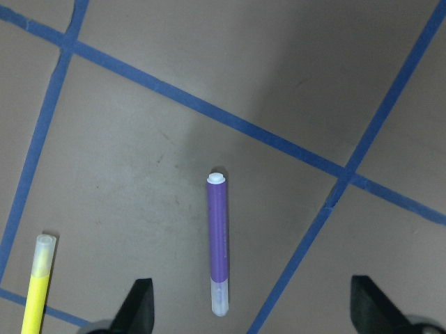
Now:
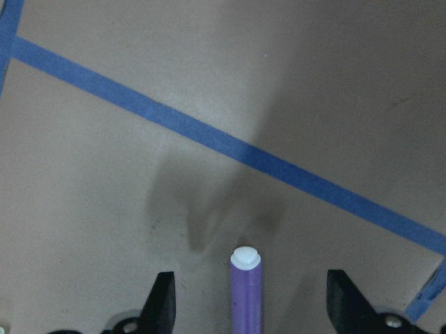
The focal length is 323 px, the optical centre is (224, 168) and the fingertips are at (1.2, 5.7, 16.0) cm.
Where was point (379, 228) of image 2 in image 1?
[297, 160]
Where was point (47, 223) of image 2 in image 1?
[90, 160]
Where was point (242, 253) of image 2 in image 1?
[213, 175]
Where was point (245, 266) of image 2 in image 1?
[215, 182]
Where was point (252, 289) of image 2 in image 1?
[220, 196]
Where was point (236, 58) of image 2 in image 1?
[208, 55]
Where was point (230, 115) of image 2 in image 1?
[205, 89]
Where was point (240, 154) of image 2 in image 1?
[211, 113]
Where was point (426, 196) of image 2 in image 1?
[322, 139]
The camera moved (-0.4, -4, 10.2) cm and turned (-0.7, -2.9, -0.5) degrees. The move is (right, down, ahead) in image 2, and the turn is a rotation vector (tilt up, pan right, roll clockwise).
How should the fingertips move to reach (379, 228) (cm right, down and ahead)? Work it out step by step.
Match in image 1: (297, 160)
Lens distortion: small
Corrected for the turn = (297, 160) rotated by (0.7, 2.9, 0.5) degrees = (315, 157)
Shift in y = 157 - 228 = -71 px
Pixels from centre = 157 - 168 = -11 px
Depth = (focal length * move down - pixels from centre * move ahead) / shift = (323 * (-4) - (-11) * 10.2) / (-71) = (-1292 - (-112.2)) / (-71) = -1179.8 / (-71) = 16.6 cm
Right of the camera = (x - centre x) * depth / focal length = (379 - 224) * 16.6 / 323 = 8.0 cm
Down from the camera = (y - centre y) * depth / focal length = (228 - 168) * 16.6 / 323 = 3.1 cm
From the fingertips = (right, down, depth) - fingertips = (8.0, 3.1, 16.6) - (1.2, 5.7, 16.0) = (6.8, -2.6, 0.6) cm
Between the fingers? no
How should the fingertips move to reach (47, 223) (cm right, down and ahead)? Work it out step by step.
Match in image 1: (90, 160)
Lens distortion: small
Corrected for the turn = (90, 160) rotated by (0.7, 2.9, 0.5) degrees = (109, 155)
Shift in y = 155 - 223 = -68 px
Pixels from centre = 155 - 168 = -13 px
Depth = (focal length * move down - pixels from centre * move ahead) / shift = (323 * (-4) - (-13) * 10.2) / (-68) = (-1292 - (-132.6)) / (-68) = -1159.4 / (-68) = 17.1 cm
Right of the camera = (x - centre x) * depth / focal length = (47 - 224) * 17.1 / 323 = -9.4 cm
Down from the camera = (y - centre y) * depth / focal length = (223 - 168) * 17.1 / 323 = 2.9 cm
From the fingertips = (right, down, depth) - fingertips = (-9.4, 2.9, 17.1) - (1.2, 5.7, 16.0) = (-10.6, -2.8, 1.1) cm
Between the fingers? no
